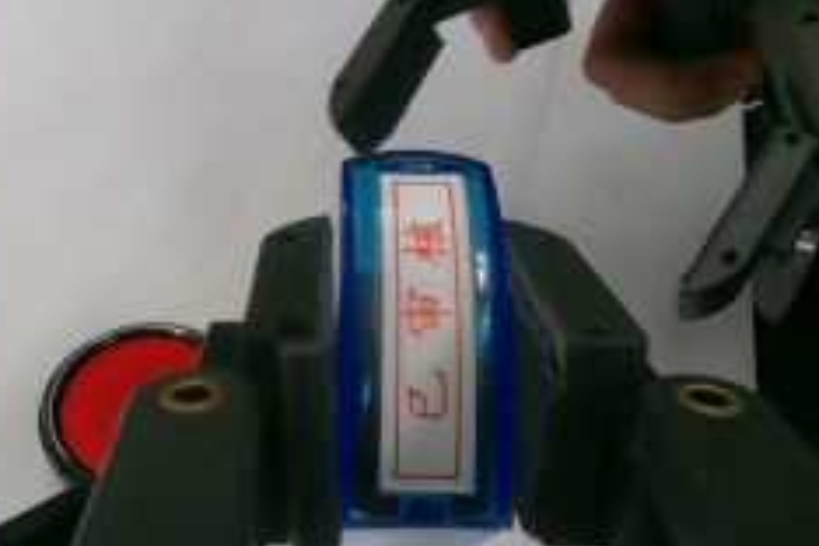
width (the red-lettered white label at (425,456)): 1.2 cm
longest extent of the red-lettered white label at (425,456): 4.4 cm
